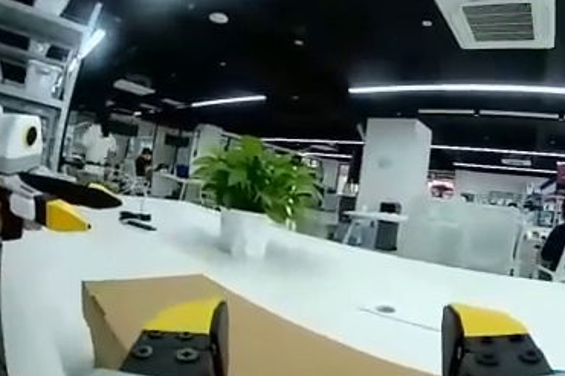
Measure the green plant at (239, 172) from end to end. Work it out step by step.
Actual span ≈ 36.4 cm
Opposite edges: (197, 160), (317, 194)
Span in pixels = √((317 − 197)² + (194 − 160)²) = 125 px
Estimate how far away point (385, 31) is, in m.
2.98
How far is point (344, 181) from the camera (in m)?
5.57
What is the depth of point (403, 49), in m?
3.25
